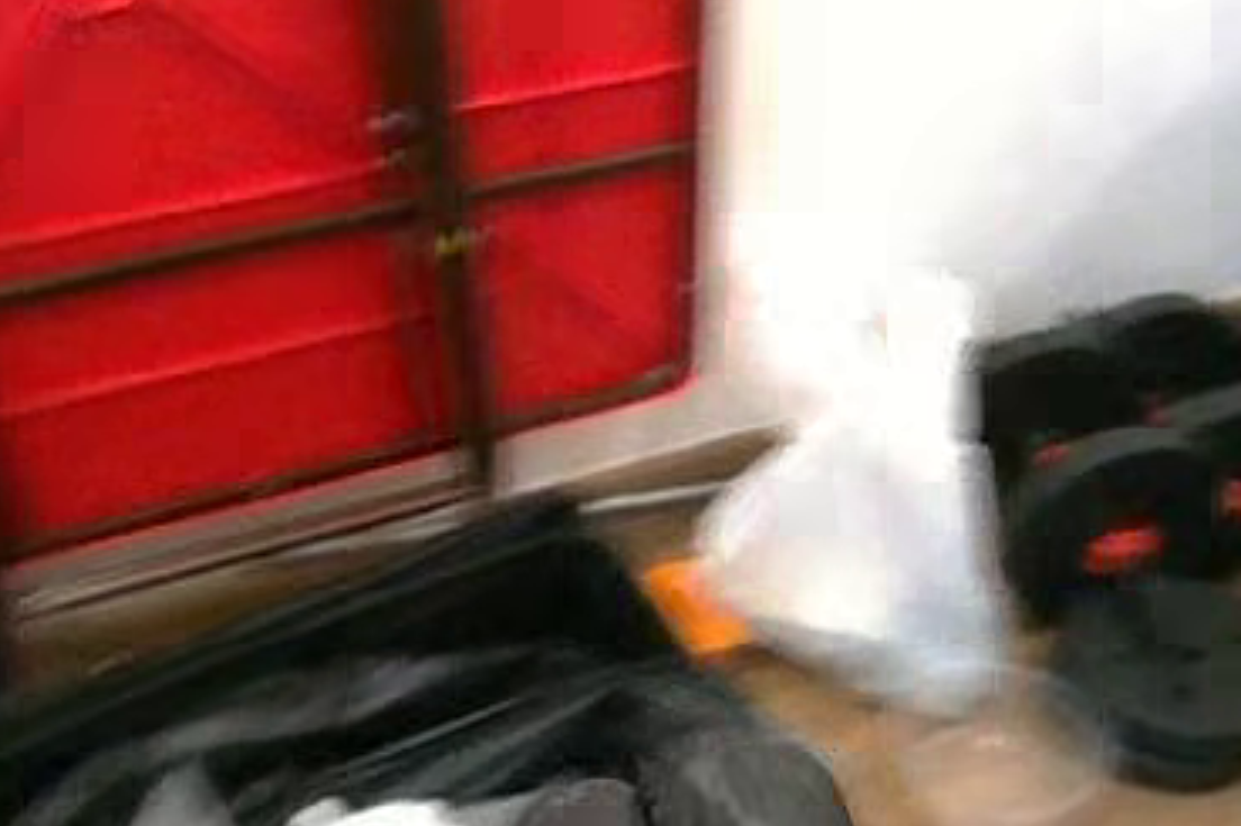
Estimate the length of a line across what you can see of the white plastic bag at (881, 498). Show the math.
Real span ≈ 23.7 cm
Edge pixels: (706, 516), (984, 489)
Span in pixels = √((984 - 706)² + (516 - 489)²) = 279 px
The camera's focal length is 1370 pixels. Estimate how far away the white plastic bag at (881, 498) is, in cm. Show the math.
Depth = focal length × real span / span in pixels = 1370 × 23.7 / 279 = 116.4 cm
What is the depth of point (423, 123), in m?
0.952
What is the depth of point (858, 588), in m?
1.171
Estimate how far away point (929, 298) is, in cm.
115.8
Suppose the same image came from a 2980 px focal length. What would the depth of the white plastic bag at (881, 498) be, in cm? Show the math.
Depth = focal length × real span / span in pixels = 2980 × 23.7 / 279 = 253.1 cm
